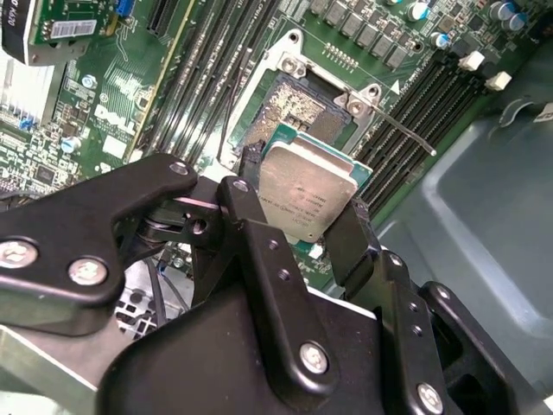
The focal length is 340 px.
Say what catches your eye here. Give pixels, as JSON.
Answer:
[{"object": "lever", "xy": [415, 137]}]

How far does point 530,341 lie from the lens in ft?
0.410

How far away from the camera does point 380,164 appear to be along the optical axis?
21.9cm

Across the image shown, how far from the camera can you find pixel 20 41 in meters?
0.130

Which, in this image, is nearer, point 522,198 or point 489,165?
point 522,198

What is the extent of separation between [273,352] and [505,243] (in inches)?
5.64

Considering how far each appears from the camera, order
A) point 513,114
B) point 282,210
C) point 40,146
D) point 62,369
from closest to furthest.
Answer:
1. point 62,369
2. point 282,210
3. point 513,114
4. point 40,146

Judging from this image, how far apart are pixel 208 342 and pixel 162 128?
17.5cm

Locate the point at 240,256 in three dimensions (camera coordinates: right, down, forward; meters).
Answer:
(-0.009, 0.013, 0.086)

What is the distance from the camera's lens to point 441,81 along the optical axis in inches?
7.64

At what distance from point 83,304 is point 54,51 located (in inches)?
5.64

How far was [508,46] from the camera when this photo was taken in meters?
0.188

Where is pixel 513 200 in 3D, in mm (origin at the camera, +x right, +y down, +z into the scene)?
(116, -2, 164)

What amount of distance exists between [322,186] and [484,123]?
12.9 cm

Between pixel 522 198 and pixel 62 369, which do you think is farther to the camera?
pixel 522 198

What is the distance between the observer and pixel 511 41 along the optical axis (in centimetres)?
18.7

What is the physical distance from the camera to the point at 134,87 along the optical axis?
0.673 feet

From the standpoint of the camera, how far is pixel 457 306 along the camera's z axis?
0.361 feet
